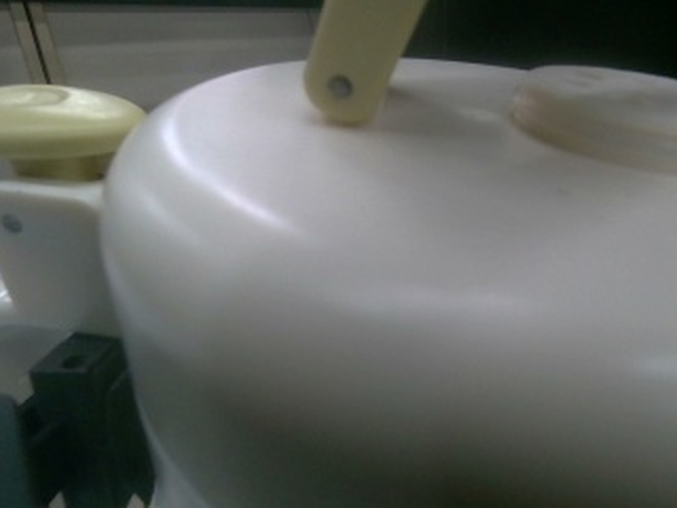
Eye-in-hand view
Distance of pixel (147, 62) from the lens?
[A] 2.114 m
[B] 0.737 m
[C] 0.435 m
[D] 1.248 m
[D]
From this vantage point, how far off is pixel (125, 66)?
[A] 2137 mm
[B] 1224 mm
[B]
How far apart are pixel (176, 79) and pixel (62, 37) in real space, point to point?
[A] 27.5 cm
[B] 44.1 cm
[A]
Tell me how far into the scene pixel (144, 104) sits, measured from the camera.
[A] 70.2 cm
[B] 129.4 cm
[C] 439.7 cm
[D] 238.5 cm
[B]
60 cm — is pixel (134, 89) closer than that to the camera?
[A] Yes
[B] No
[B]
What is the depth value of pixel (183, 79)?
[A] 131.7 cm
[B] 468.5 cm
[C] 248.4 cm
[A]
